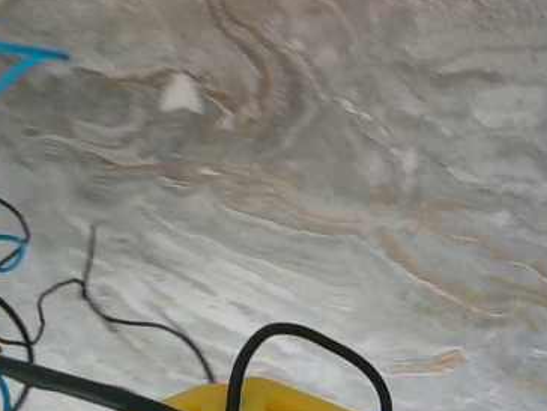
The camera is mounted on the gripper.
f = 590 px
Q: Which has the lower depth value, pixel (395, 390) or pixel (114, 304)? Tell me briefly.
A: Should be pixel (395, 390).
Q: From this vantage point, how far off is pixel (412, 187)? Tell me briefly.
A: 215 millimeters, roughly.
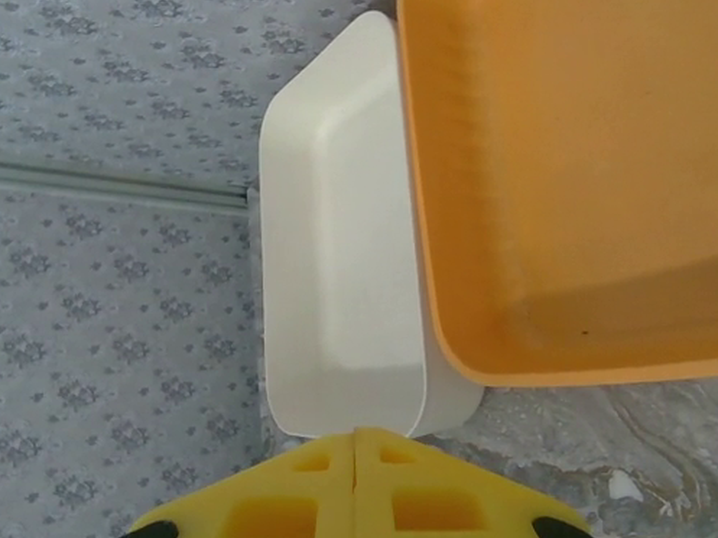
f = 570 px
Q: Which has the lower depth value, the orange tray at (606, 113) or pixel (236, 396)? Tell me briefly.
A: Should be the orange tray at (606, 113).
Q: From this vantage point, how far off is pixel (474, 323)? Tell me briefly.
A: 408 millimeters, roughly.
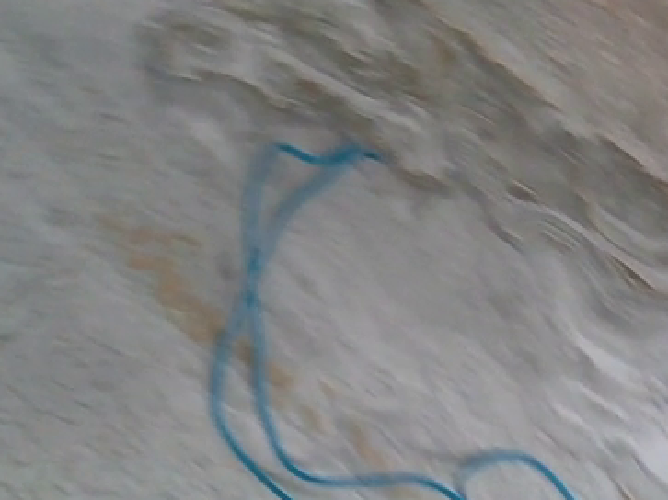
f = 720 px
Q: Which has the lower depth value, pixel (621, 386) or pixel (127, 434)? Tell me briefly.
A: Should be pixel (127, 434).
Q: From this vantage point, how far off is pixel (43, 337)? Tell me briefly.
A: 190 millimeters, roughly.
